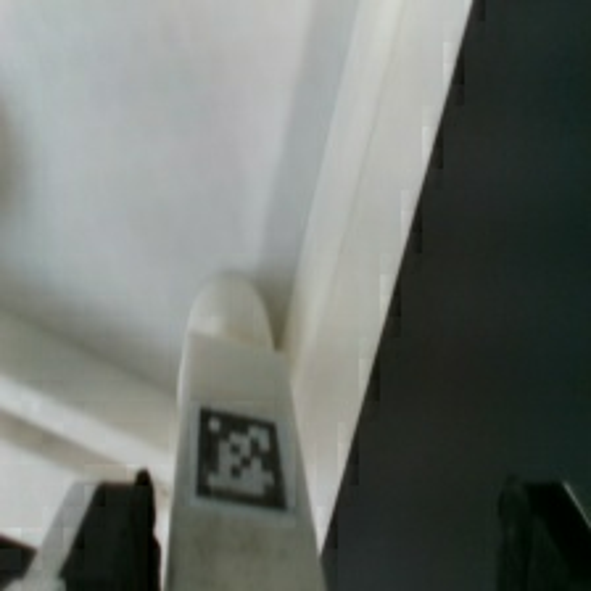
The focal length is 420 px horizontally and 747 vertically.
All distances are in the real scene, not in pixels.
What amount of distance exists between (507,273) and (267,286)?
0.103 metres

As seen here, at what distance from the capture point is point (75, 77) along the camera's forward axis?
141mm

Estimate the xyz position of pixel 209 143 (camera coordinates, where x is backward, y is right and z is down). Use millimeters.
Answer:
(-151, -33, -30)

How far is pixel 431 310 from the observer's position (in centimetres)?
17.7

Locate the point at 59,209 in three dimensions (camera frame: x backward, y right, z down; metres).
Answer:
(-0.148, -0.085, -0.016)

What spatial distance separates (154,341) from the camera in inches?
6.33

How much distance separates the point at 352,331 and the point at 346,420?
19 millimetres

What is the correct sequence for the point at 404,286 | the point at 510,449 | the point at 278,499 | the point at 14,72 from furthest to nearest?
the point at 510,449
the point at 404,286
the point at 14,72
the point at 278,499

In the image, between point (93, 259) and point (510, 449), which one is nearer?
point (93, 259)

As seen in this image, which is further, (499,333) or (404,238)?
(499,333)

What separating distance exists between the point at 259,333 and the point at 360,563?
91 mm

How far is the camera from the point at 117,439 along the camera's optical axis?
0.138m

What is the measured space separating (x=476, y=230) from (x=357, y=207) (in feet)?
0.216

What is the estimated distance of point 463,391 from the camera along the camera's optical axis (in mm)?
187

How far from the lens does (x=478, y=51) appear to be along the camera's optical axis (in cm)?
15.9

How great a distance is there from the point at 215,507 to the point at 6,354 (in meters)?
0.092

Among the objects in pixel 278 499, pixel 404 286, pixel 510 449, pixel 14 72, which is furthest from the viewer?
pixel 510 449

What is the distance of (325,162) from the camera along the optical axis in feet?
0.502

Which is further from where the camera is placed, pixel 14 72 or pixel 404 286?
pixel 404 286

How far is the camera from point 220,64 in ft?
0.481

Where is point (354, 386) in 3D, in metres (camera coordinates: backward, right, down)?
(-0.147, 0.019, 0.019)

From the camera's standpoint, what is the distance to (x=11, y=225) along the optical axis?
5.75 inches
